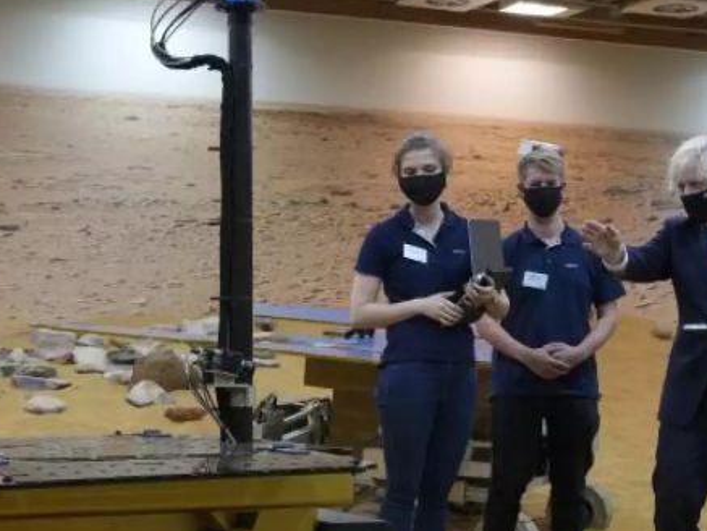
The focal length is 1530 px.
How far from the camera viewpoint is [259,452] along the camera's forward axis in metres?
3.17

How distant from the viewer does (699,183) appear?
384 centimetres

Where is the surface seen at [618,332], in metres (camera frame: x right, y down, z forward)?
(2.07, 0.52, 11.94)

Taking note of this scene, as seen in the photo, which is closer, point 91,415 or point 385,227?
point 385,227

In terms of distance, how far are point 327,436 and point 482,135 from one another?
5.68 metres

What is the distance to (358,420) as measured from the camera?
6287mm

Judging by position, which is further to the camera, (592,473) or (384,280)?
(592,473)

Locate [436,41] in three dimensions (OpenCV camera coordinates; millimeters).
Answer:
(623, -1692, 11512)

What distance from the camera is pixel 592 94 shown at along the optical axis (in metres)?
12.0

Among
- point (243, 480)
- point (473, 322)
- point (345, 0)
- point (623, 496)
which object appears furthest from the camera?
point (345, 0)

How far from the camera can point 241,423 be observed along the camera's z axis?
11.7 feet

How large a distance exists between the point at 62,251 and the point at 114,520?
25.6ft

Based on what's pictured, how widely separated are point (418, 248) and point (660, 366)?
7.48 meters

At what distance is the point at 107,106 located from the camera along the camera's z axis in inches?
415

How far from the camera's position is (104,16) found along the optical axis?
10.5 metres

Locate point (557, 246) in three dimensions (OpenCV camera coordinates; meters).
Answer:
(0.66, -0.06, 4.92)

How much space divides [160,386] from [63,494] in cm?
668

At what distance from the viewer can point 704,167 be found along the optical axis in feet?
12.5

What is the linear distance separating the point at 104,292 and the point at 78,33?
70.1 inches

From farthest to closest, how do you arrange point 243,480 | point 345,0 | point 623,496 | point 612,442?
point 345,0, point 612,442, point 623,496, point 243,480

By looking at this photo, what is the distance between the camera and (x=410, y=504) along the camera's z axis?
4.28 meters

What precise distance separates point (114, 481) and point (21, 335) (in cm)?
775

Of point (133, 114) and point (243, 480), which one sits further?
point (133, 114)
